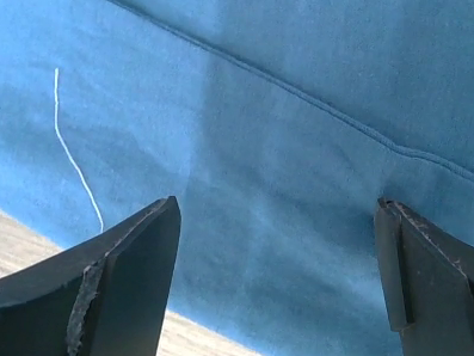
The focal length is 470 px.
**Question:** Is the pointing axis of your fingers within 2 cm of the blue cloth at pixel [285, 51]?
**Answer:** No.

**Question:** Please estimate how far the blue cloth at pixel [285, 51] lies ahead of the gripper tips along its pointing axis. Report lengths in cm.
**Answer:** 3.9

